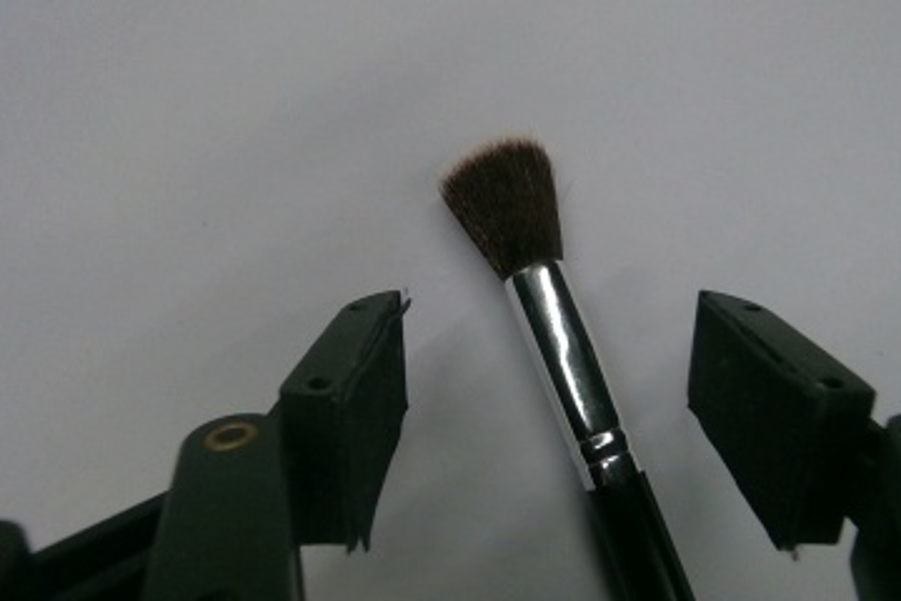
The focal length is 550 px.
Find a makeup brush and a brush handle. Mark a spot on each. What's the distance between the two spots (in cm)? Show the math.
Makeup brush: pixel (499, 189), depth ≈ 12.6 cm
Brush handle: pixel (639, 544), depth ≈ 10.3 cm
Difference in the image plane ≈ 7.7 cm
Depth difference = 12.6 - 10.3 = 2.3 cm
Distance = sqrt(difference in the image plane^2 + depth difference^2) = sqrt(7.7^2 + 2.3^2) = 8.0 cm
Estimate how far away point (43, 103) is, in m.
0.147
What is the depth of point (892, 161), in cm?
13.4
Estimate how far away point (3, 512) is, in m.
0.116
